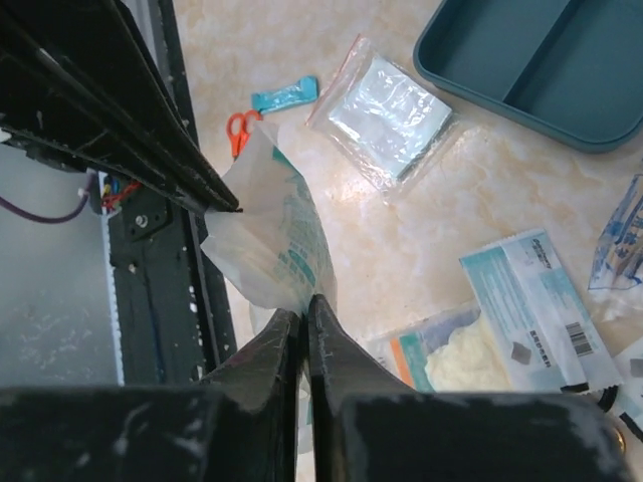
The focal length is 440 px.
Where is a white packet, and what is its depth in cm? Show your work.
Position in the image: (556, 356)
Opposite edges: (495, 340), (581, 302)
Span in the image = √((581 − 495)² + (340 − 302)²) = 94 px
Physical span ≈ 5.8 cm
Depth = focal length × physical span / span in the image = 440 × 5.8 / 94 = 27.1 cm
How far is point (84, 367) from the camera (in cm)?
50.0
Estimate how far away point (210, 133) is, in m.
0.462
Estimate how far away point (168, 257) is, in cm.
46.3
